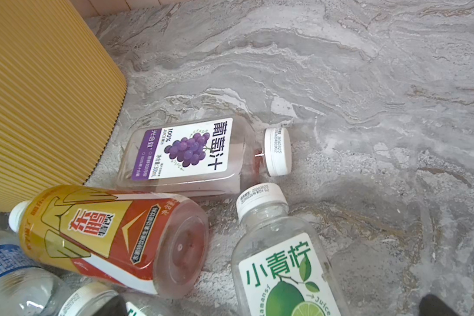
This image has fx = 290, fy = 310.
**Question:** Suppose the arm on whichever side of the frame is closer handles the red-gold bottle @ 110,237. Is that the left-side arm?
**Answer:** yes

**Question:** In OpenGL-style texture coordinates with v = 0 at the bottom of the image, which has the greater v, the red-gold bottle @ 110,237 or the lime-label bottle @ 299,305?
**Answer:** the red-gold bottle

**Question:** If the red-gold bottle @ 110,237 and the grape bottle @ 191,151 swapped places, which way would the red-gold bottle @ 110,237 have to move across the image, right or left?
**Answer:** right

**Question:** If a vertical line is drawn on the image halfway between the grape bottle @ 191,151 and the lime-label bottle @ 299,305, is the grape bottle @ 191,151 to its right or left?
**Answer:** left

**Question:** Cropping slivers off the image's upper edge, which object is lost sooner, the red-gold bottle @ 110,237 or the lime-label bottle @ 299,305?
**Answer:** the red-gold bottle

